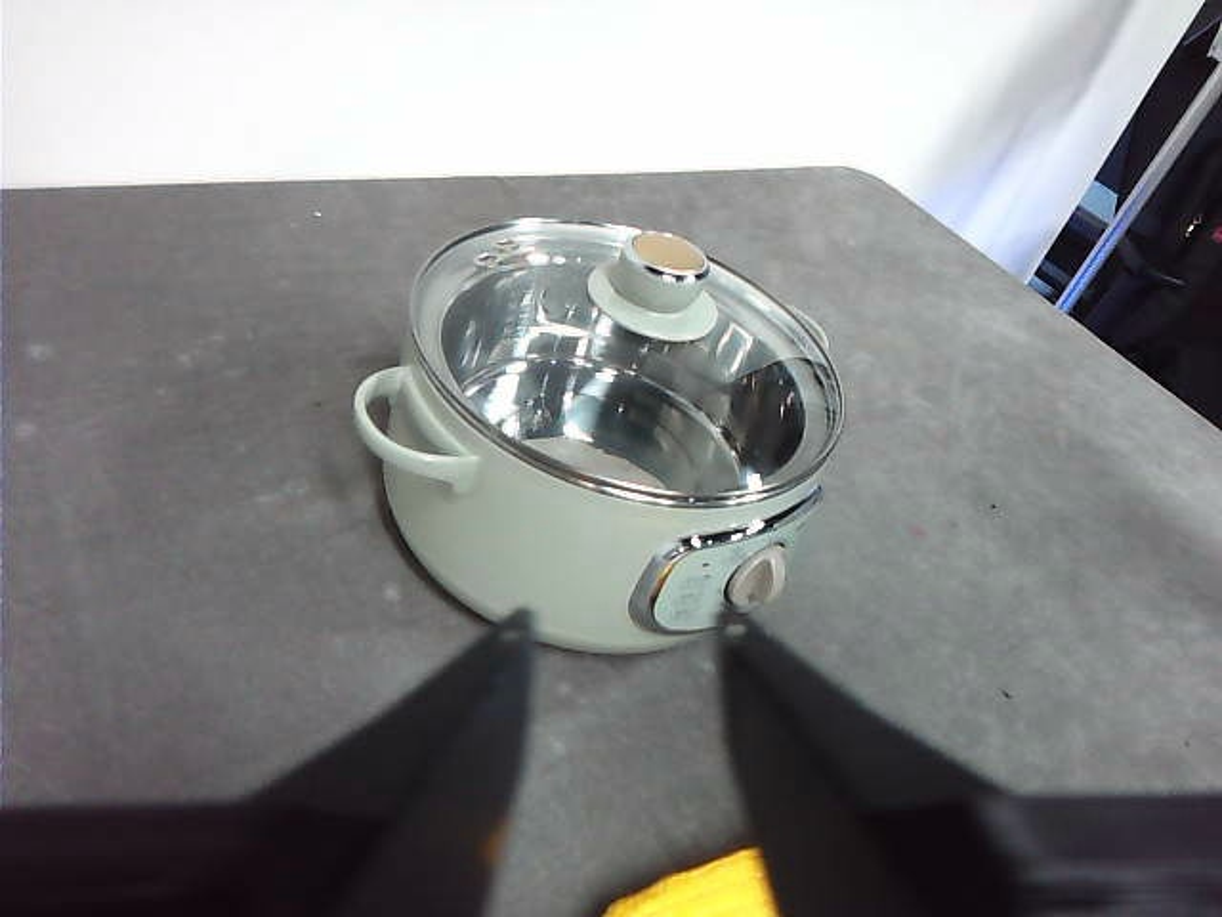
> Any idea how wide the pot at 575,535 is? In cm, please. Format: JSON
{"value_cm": 21.0}
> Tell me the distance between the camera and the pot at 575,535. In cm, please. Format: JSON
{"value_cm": 39.6}
